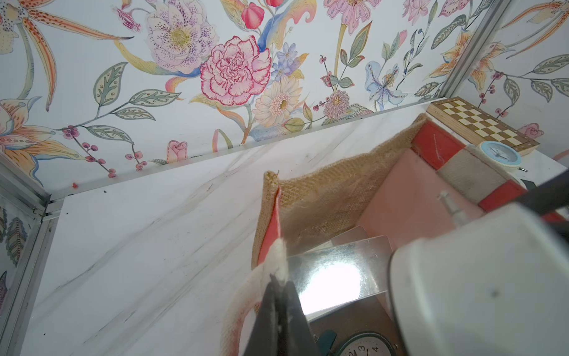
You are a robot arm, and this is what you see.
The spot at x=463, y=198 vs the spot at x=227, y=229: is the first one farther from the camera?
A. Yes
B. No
B
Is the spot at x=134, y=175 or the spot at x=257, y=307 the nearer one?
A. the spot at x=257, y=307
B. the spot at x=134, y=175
A
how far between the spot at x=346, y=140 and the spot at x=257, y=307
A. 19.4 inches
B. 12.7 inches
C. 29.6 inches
A
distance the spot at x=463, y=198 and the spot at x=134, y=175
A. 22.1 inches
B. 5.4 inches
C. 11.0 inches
A
